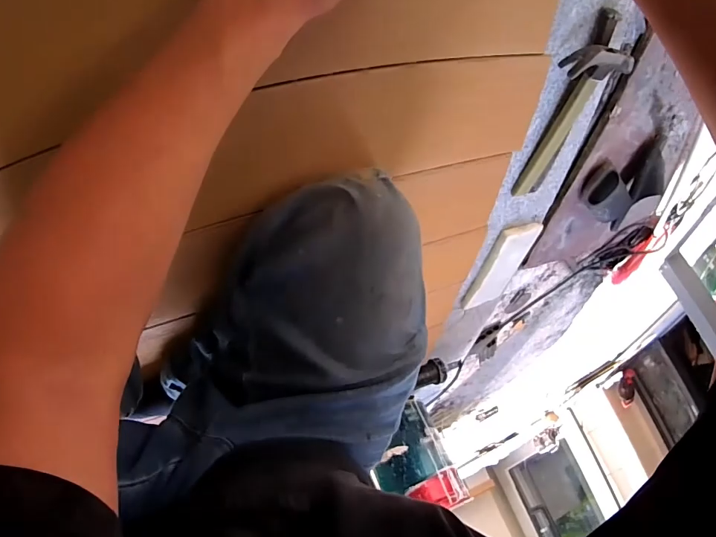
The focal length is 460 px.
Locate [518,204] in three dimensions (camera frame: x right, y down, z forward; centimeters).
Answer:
(28.0, -11.0, 76.1)

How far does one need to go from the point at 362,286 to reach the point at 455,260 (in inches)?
16.21

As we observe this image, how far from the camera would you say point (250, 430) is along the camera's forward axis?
0.380 m

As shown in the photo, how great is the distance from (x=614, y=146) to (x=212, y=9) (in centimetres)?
86.7

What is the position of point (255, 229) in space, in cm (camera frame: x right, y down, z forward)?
(-10.3, -4.0, 45.6)

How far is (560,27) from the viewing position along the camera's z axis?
479mm

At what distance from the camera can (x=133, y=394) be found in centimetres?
47.1

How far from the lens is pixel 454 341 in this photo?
1.166 m

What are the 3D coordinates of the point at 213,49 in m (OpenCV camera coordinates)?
(-0.073, -0.116, 0.214)

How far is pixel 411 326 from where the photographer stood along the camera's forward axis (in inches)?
17.90

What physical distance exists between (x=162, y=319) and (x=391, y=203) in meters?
0.339

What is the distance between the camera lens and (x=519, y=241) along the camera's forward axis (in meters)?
0.826

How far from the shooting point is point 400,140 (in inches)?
19.07

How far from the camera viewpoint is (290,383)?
425mm

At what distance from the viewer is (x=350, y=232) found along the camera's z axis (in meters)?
0.406
